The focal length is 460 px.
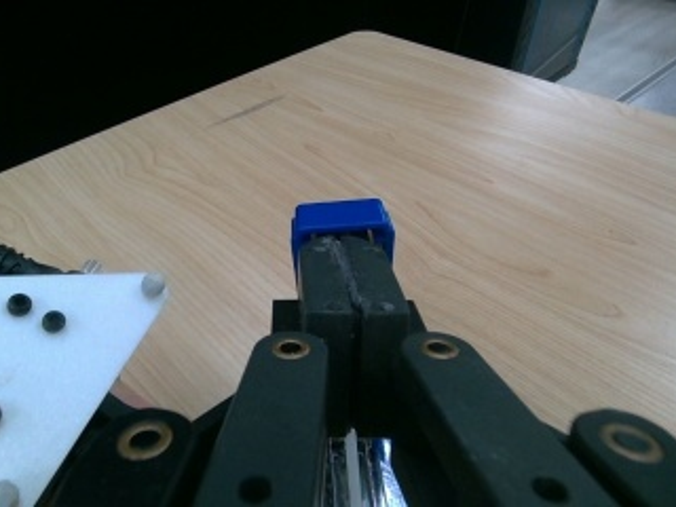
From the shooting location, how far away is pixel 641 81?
71.47 inches

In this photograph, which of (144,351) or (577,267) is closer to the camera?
(144,351)

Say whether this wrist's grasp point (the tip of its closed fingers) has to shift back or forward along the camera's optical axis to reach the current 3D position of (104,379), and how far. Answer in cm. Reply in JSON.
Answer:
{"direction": "back", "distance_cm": 2.9}

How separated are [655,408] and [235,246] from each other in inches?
9.46

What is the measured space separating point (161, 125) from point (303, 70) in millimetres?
172

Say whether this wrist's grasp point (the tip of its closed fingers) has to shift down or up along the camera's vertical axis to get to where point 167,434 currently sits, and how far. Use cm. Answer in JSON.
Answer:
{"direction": "down", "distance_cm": 1.6}

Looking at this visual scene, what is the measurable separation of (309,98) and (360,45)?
0.479 feet

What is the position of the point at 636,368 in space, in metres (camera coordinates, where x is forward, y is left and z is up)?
(0.237, -0.146, -0.057)

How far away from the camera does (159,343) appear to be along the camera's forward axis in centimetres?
24.5

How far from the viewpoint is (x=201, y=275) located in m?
0.282

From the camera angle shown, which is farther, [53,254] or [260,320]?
[53,254]

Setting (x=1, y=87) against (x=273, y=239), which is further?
(x=1, y=87)

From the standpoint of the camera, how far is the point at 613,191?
1.114 ft

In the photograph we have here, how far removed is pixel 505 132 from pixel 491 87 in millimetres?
86

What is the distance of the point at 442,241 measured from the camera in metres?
0.303

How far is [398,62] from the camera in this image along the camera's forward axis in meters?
0.514

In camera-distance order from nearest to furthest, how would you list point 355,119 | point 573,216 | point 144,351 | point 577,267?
point 144,351, point 577,267, point 573,216, point 355,119

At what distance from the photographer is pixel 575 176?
0.353 meters

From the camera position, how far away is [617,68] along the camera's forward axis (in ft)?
6.242

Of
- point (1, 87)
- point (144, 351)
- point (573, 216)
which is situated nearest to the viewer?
point (144, 351)

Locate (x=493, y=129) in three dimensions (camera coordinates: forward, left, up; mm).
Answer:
(403, -132, 106)

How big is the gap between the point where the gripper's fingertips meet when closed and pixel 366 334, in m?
0.035

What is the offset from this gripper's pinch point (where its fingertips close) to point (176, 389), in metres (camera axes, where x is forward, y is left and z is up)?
(0.113, 0.081, -0.062)

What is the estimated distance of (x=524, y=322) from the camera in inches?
10.11

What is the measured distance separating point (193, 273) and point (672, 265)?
0.289 metres

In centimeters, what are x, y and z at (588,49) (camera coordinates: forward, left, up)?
(205.0, -106.9, 87.6)

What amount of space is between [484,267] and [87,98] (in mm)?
651
